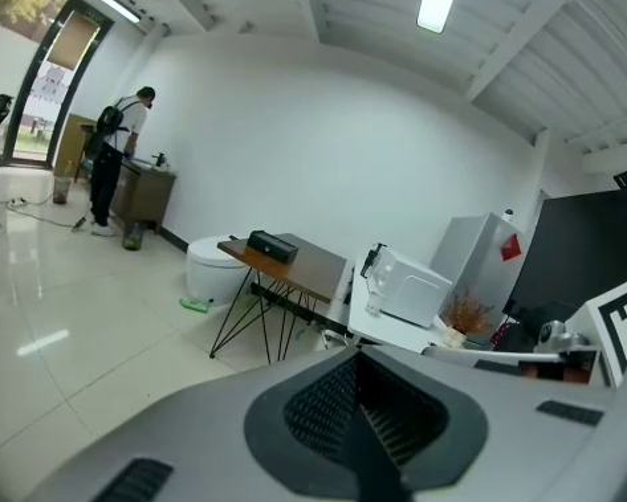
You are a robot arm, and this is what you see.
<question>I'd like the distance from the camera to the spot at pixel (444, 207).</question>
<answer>148.9cm</answer>
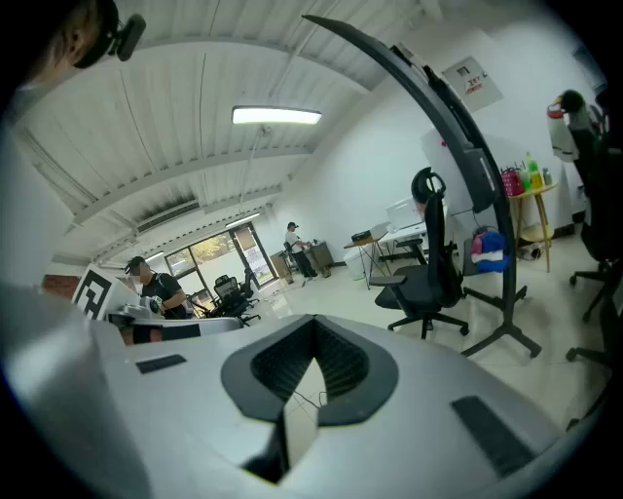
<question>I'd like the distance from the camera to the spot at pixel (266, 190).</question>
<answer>402.1cm</answer>
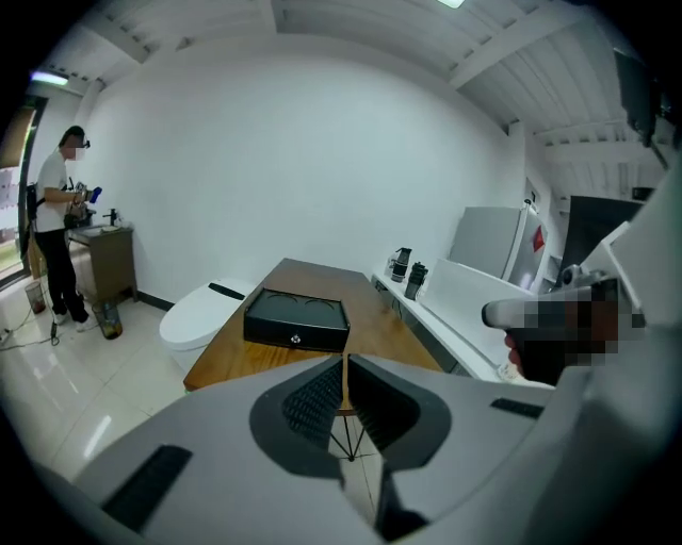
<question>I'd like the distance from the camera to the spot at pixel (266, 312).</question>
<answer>33.7cm</answer>
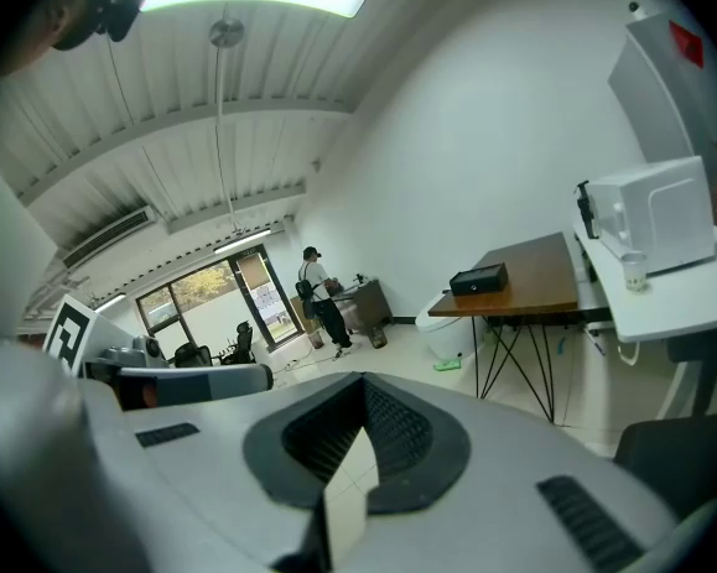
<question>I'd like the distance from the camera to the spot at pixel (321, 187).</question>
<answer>272.5cm</answer>
